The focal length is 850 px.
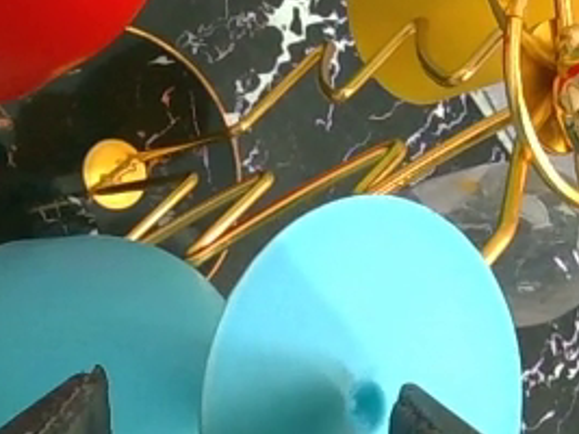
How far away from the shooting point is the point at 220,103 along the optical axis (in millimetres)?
478

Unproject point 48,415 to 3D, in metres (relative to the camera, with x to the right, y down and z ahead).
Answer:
(-0.035, 0.029, 0.119)

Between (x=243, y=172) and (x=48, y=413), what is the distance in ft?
1.29

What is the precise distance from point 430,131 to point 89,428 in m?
0.51

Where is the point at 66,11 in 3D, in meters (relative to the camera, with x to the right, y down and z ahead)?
(-0.056, -0.051, 0.217)

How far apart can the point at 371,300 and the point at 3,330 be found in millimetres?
113

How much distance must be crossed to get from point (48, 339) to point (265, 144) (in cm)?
32.2

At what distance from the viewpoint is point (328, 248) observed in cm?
14.5

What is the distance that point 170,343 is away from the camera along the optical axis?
19.8 centimetres

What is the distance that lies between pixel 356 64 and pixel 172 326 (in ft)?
1.30

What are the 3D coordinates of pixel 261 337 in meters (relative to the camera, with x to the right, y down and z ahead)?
(-0.005, 0.019, 0.136)

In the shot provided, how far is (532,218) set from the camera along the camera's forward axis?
33.7cm

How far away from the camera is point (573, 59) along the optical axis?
0.699ft

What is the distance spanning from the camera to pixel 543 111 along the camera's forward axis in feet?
0.71

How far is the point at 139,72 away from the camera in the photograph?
0.45 metres

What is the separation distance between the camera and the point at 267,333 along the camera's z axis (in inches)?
5.38

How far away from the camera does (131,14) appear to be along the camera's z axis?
0.782 feet
